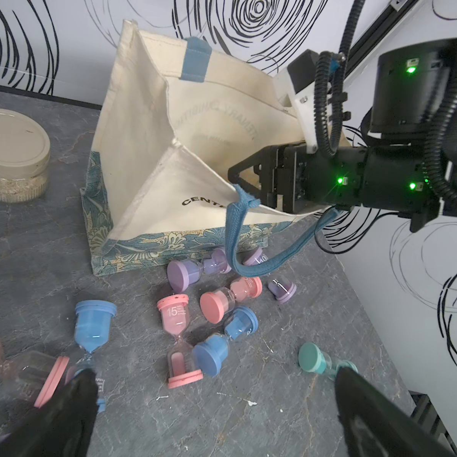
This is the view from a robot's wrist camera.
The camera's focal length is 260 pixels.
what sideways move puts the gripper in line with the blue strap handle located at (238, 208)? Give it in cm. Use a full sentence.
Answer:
The left-right offset of the blue strap handle located at (238, 208) with respect to the end effector is 2.1 centimeters right.
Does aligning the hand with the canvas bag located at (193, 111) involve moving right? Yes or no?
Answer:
no
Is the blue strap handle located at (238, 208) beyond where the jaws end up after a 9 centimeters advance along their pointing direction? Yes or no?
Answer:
yes
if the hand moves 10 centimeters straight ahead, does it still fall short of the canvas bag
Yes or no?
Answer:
yes
